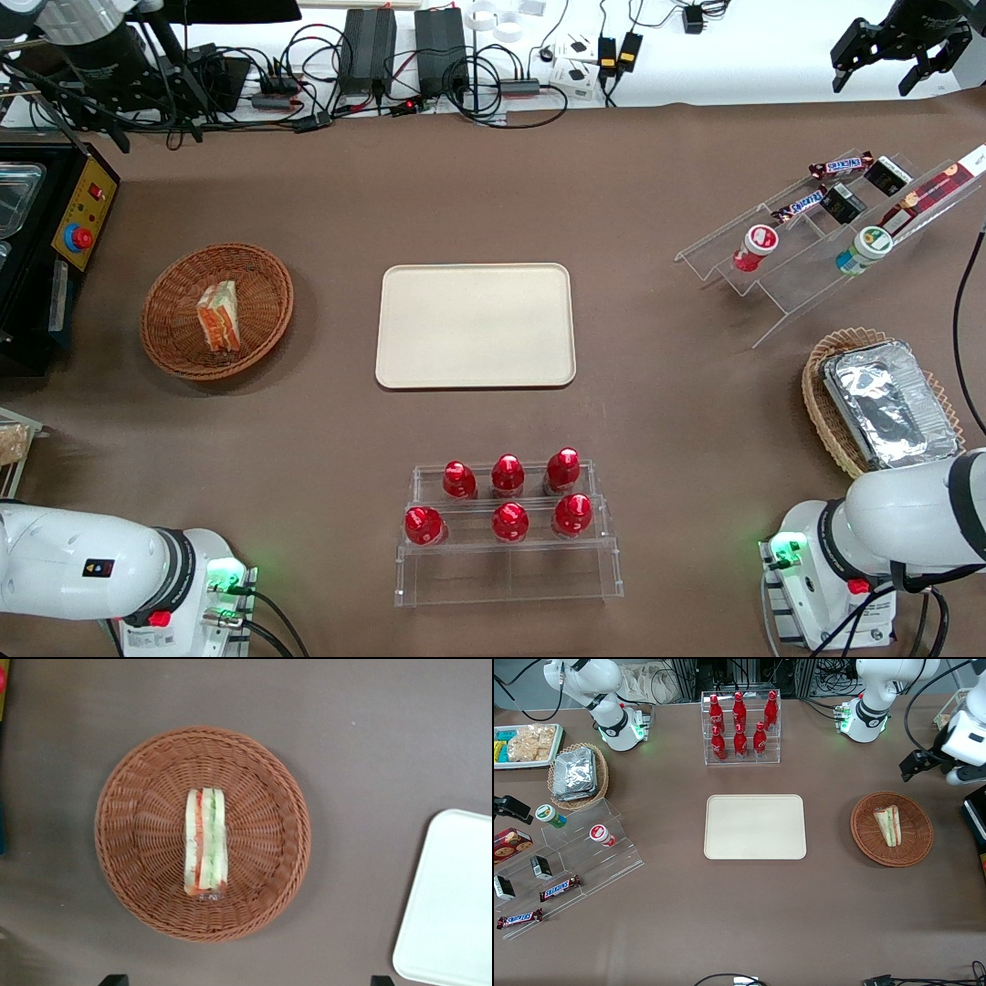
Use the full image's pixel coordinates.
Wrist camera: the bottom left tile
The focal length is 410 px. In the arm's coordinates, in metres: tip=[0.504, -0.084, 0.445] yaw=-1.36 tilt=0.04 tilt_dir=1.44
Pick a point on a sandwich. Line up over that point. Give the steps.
Sandwich: pixel (206, 840)
Spot straight below the gripper: (285, 841)
Gap right in the image ~ -0.097 m
Gap up in the image ~ 0.011 m
Image right, in the arm's axes = (cos(yaw), sin(yaw)) = (cos(-1.36), sin(-1.36)) = (0.209, -0.978)
Image up, in the arm's axes = (-sin(yaw), cos(yaw)) = (0.978, 0.209)
Move = gap right * image right + gap up * image up = -0.097 * (0.209, -0.978) + 0.011 * (0.978, 0.209) = (-0.010, 0.097) m
Target = tip + move = (0.504, -0.084) + (-0.010, 0.097) = (0.494, 0.013) m
Distance to move = sqrt((-0.010)**2 + 0.097**2) = 0.098 m
Lined up already (within 0.02 m)? 0.098 >= 0.02, so no
